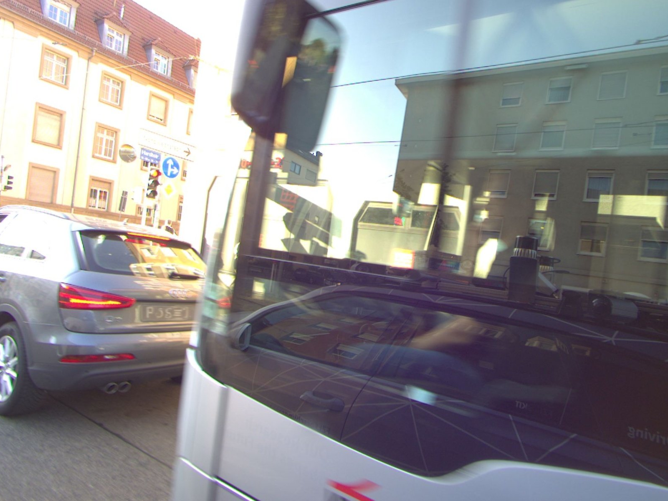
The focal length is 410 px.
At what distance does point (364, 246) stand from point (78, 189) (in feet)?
100

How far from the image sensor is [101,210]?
1116 inches

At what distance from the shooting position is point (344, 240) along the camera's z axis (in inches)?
51.0

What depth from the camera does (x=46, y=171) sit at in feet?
83.7

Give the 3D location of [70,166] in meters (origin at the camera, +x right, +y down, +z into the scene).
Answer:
(-16.37, -4.98, 26.31)

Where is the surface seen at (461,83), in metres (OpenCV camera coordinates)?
(0.32, -0.41, 1.04)

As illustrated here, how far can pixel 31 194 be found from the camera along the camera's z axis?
986 inches

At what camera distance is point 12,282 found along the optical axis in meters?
3.21

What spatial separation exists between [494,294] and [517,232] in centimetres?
32

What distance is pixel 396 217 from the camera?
1.22 meters

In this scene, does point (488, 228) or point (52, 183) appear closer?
point (488, 228)

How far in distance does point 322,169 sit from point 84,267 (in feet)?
8.32

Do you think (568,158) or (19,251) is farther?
(19,251)

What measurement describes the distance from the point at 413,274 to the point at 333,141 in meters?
1.13

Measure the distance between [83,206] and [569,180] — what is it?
102ft

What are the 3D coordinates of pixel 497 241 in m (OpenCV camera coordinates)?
(0.49, -0.03, 1.22)

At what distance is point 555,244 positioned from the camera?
1103mm

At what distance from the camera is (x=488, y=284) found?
1.27 m

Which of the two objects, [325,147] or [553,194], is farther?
[325,147]

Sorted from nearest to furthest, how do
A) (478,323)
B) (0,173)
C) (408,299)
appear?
(408,299)
(478,323)
(0,173)

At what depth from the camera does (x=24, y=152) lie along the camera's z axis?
24.4 metres

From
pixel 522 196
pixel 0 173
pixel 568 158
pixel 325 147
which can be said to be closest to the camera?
pixel 568 158

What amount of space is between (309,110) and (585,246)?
3.19 ft
